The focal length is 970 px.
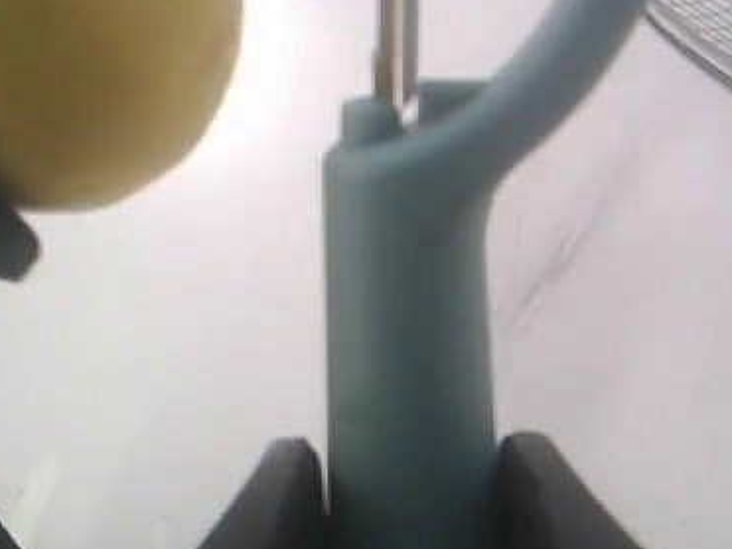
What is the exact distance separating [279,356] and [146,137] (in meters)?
0.277

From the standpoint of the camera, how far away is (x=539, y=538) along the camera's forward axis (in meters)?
0.089

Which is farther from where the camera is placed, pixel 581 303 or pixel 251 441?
pixel 251 441

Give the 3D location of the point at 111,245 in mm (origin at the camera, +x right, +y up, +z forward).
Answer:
(-124, 14, 476)

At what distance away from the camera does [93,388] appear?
0.465 metres

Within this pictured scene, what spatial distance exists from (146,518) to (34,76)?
0.347m

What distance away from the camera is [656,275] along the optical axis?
0.999 ft

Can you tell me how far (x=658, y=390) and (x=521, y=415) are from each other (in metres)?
0.046

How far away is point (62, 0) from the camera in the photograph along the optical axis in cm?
10.5

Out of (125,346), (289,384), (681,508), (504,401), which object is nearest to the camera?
(681,508)

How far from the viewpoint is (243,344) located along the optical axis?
406mm

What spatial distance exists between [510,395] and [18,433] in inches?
11.15

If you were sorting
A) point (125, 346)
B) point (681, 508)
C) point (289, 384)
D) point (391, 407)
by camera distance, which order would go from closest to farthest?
point (391, 407) < point (681, 508) < point (289, 384) < point (125, 346)

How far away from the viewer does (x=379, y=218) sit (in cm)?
10.3

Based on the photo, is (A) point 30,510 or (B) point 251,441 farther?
(A) point 30,510

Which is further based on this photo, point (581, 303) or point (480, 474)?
point (581, 303)

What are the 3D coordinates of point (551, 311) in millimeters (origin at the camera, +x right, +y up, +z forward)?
(62, -12, 323)

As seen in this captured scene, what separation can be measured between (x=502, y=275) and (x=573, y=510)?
0.246 meters

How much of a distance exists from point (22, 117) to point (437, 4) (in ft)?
0.944

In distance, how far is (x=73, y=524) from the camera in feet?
1.491

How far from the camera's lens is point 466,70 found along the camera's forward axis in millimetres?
362

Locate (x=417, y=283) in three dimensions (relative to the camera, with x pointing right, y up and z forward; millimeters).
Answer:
(5, -1, 103)

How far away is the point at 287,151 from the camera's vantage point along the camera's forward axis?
410mm
